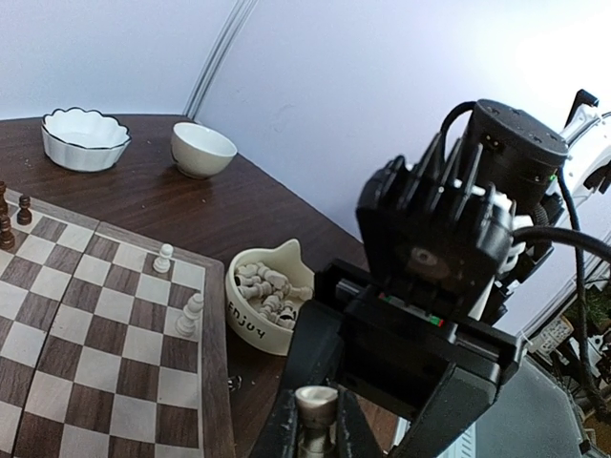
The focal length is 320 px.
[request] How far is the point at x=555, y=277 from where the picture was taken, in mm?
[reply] 580 mm
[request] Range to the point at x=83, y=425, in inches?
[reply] 5.5 in
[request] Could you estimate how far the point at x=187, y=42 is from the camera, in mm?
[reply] 614 mm
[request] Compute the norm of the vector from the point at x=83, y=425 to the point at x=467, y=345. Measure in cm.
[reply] 21.8 cm
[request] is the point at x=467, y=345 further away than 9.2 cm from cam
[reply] yes
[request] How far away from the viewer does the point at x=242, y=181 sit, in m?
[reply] 0.598 m
